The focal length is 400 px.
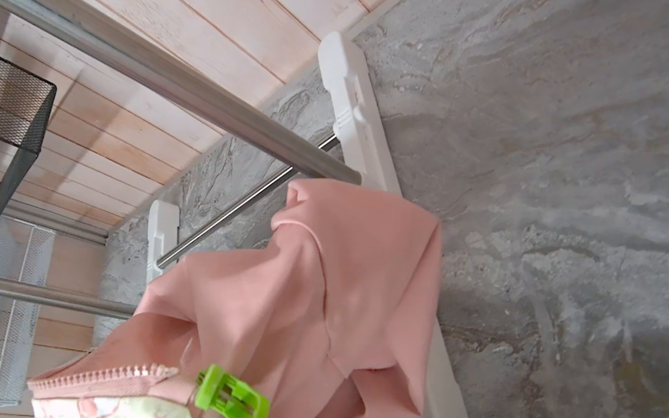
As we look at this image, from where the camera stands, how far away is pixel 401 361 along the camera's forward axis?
0.23m

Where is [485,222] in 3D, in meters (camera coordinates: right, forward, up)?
(0.107, 0.347, -0.011)

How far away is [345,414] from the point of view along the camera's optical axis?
225mm

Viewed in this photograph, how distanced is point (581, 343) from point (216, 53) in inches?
19.00

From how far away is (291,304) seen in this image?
17.4cm

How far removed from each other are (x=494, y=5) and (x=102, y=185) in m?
0.69

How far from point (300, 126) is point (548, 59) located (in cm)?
25.3

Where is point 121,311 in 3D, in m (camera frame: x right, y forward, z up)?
(-0.298, 0.504, -0.134)

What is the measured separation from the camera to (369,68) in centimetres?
47.3

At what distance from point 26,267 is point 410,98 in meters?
0.74

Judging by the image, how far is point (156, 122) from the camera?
0.62 meters

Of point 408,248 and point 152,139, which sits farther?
point 152,139

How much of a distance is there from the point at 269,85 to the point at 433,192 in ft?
1.05

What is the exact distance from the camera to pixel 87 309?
1.546ft

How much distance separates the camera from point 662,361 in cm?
26.9

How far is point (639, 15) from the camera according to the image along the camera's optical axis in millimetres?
334

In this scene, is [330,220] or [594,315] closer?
[330,220]

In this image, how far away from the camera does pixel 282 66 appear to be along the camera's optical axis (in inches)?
22.55

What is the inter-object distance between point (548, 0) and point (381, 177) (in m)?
0.17

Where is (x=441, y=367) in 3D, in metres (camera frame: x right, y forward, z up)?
(0.072, 0.313, -0.107)

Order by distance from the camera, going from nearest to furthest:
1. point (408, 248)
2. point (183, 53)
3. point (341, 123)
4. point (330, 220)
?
point (330, 220), point (408, 248), point (341, 123), point (183, 53)

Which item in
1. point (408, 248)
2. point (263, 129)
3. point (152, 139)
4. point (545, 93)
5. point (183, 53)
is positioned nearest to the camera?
point (408, 248)
